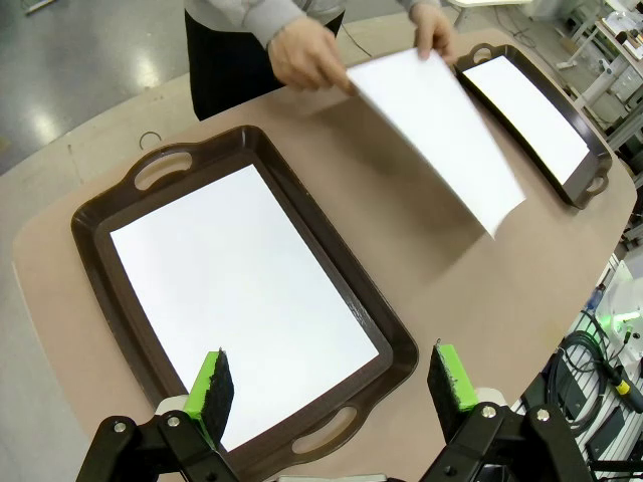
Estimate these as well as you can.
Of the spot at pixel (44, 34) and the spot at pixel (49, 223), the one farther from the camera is the spot at pixel (44, 34).
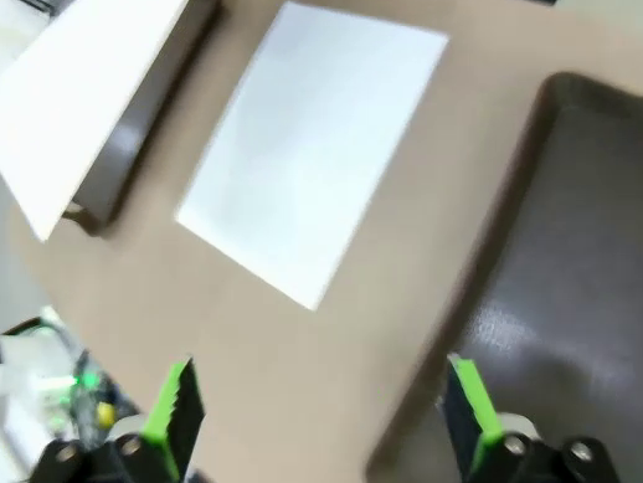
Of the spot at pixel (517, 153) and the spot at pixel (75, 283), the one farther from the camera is the spot at pixel (75, 283).
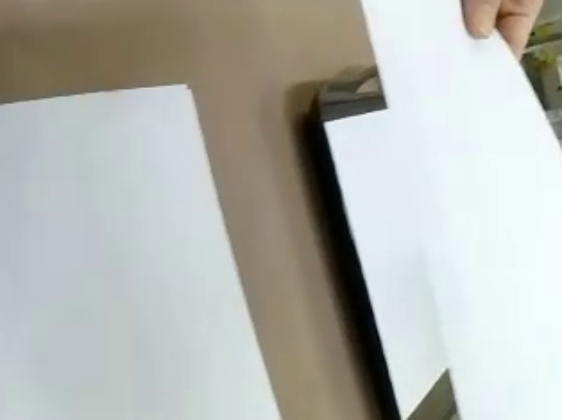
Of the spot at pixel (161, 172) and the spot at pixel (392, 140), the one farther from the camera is the spot at pixel (392, 140).
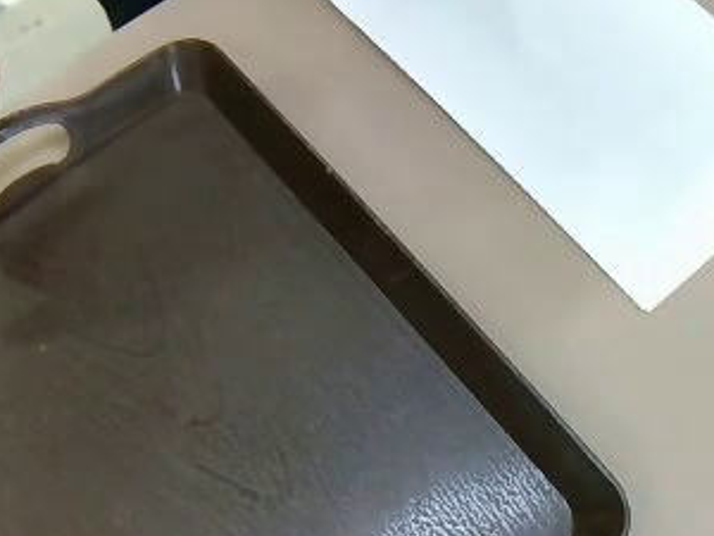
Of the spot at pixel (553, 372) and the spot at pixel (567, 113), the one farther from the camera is the spot at pixel (567, 113).
